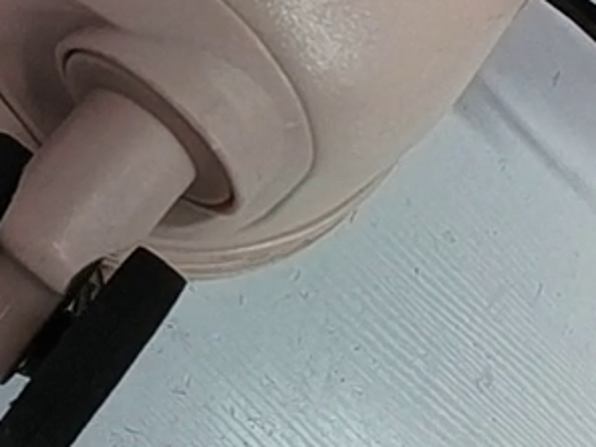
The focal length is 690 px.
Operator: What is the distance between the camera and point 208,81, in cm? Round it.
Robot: 11 cm.
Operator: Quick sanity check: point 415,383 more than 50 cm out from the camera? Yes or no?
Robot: No.
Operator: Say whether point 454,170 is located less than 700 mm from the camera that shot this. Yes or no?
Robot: Yes.
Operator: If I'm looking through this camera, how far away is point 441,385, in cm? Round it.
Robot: 34 cm.
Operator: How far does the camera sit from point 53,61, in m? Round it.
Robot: 0.13 m.
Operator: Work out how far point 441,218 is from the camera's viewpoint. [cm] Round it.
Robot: 36 cm.
